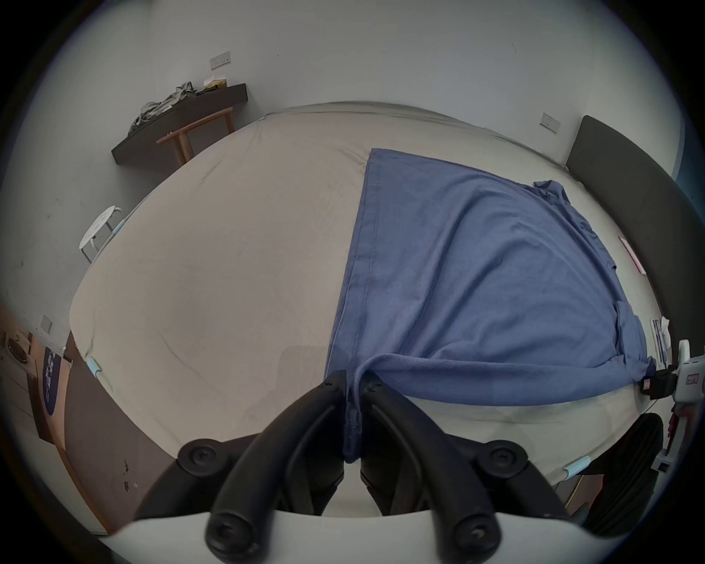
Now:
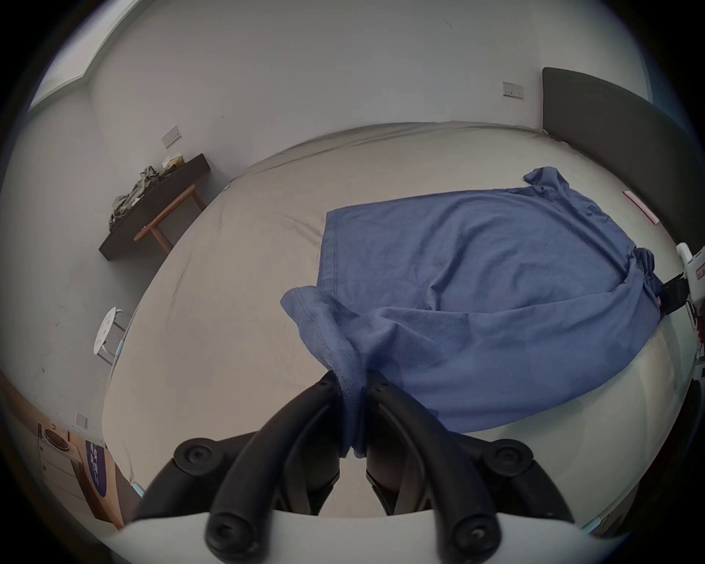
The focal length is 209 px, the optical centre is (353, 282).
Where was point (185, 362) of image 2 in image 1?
[208, 223]
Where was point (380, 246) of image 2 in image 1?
[415, 178]
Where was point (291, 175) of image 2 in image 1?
[334, 121]
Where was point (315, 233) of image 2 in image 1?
[361, 158]
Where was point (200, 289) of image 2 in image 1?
[236, 176]
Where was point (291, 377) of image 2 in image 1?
[331, 234]
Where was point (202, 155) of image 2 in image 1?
[244, 85]
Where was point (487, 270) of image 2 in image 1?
[493, 215]
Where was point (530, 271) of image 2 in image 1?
[524, 229]
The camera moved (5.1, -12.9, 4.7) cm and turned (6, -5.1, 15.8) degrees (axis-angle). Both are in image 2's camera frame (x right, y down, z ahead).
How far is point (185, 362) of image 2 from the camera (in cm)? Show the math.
Match in image 1: (208, 223)
Lens distortion: too large to triangulate
Depth ≈ 24.5 cm
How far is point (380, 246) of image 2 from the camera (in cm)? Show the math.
Match in image 1: (415, 178)
Lens distortion: too large to triangulate
Depth ≈ 30.0 cm
